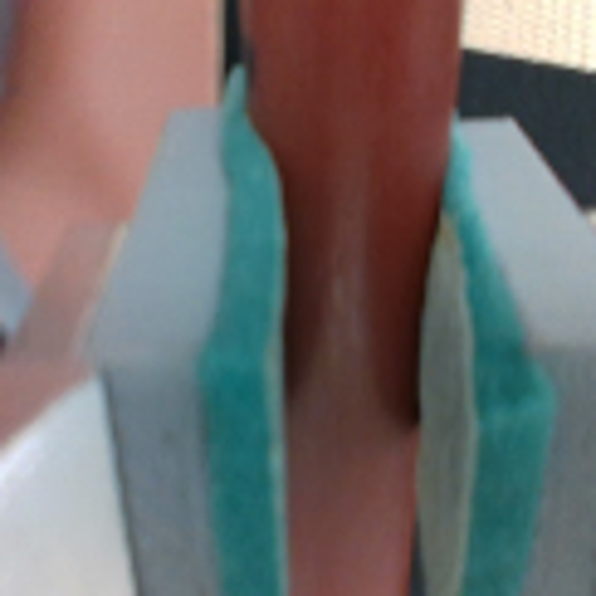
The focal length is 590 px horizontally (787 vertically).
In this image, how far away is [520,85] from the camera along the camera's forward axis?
0.742 ft

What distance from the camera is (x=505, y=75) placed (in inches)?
8.85

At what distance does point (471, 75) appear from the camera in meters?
0.22

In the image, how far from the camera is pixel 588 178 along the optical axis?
236mm

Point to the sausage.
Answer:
(349,212)
